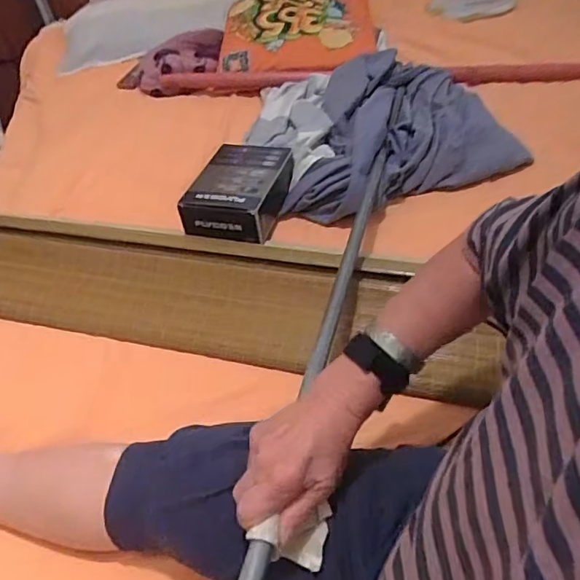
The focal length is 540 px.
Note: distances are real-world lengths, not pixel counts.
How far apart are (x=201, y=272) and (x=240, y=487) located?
1.329 feet

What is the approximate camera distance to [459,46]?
135.3 cm

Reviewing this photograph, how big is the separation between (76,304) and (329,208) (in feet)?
1.412

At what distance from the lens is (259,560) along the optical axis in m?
0.426

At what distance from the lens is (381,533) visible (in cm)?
47.2

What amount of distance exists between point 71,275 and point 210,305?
24.2 cm

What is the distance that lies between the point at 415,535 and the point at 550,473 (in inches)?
5.26

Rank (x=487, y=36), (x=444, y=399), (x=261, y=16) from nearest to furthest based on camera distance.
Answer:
(x=444, y=399)
(x=261, y=16)
(x=487, y=36)

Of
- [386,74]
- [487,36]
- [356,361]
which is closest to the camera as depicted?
[356,361]

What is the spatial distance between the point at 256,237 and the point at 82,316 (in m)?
0.290

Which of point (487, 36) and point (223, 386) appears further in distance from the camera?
point (487, 36)

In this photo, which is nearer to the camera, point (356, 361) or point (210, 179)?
point (356, 361)

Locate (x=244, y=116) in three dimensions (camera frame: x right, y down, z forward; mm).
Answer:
(-109, -415, 1279)

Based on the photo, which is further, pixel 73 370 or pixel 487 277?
pixel 73 370

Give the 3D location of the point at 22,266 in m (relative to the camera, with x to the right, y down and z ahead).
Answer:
(-0.435, -0.038, 0.870)

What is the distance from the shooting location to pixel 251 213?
2.735 ft

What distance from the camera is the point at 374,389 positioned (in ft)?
1.536

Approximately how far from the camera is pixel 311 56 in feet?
3.806

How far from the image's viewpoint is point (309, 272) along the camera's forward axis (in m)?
0.785

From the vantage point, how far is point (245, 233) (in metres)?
0.850

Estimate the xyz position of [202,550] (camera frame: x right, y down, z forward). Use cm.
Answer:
(-8.2, 24.2, 49.8)

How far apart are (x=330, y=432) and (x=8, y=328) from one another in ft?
1.895

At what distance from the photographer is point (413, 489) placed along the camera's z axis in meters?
0.496
